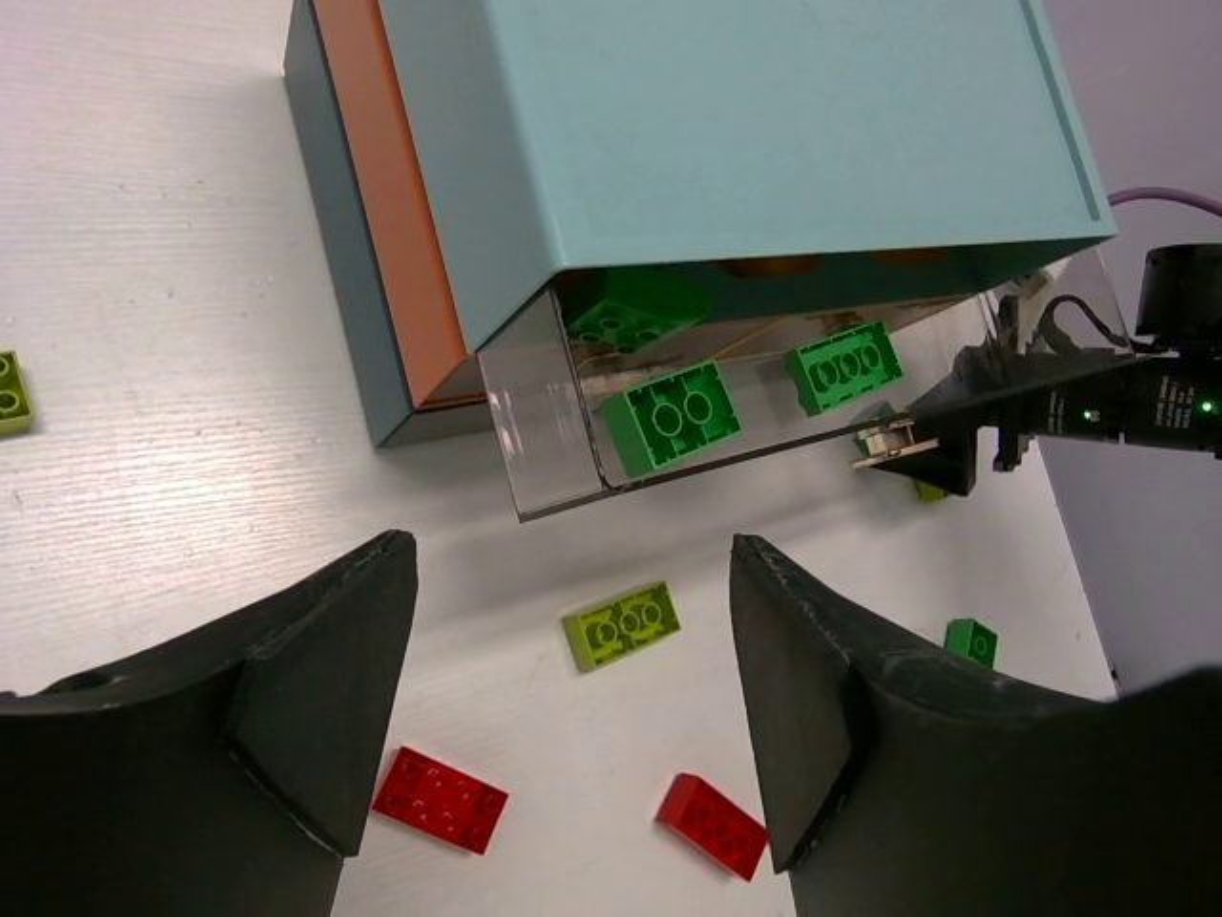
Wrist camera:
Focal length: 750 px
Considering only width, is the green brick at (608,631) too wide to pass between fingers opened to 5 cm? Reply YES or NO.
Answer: NO.
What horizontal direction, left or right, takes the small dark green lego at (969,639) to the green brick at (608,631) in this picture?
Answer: left
